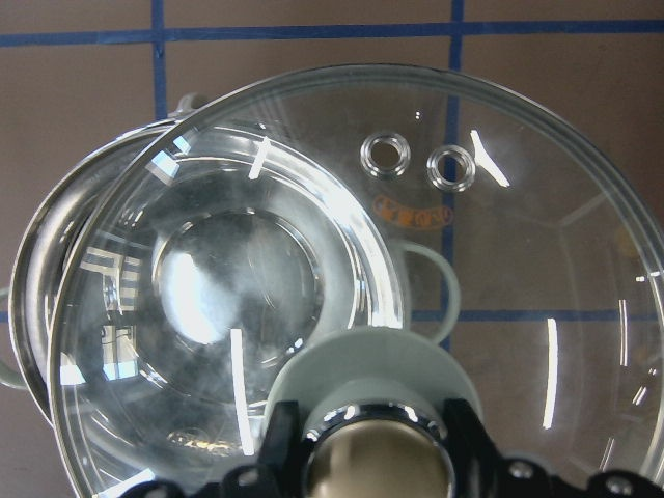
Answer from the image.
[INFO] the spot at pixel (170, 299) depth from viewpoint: 0.269 metres
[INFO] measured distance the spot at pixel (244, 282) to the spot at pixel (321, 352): 0.176 metres
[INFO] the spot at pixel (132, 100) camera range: 0.401 metres
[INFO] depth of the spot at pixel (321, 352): 0.151 metres
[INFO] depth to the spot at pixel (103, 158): 0.305 metres
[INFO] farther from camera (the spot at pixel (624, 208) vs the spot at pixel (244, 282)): the spot at pixel (244, 282)
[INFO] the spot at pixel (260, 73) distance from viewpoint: 0.393 metres
